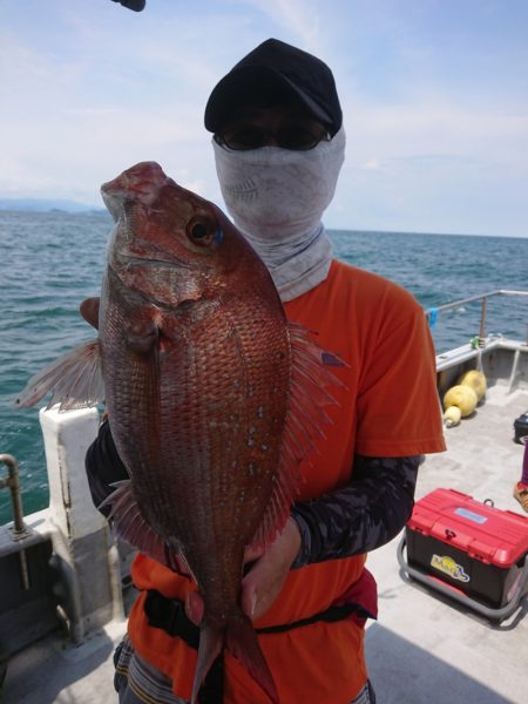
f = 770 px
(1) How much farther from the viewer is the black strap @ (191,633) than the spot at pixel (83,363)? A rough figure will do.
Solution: 0.14 metres.
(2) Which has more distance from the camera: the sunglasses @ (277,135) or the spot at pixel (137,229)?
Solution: The sunglasses @ (277,135).
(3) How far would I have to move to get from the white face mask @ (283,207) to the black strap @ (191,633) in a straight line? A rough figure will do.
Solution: 0.60 metres.
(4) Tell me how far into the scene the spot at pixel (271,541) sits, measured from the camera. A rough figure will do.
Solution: 0.91 metres.
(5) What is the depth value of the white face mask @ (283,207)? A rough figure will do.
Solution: 1.10 metres.
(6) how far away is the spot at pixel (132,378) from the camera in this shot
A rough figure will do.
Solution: 0.86 metres.
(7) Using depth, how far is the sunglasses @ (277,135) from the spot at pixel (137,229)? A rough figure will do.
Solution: 0.31 metres.
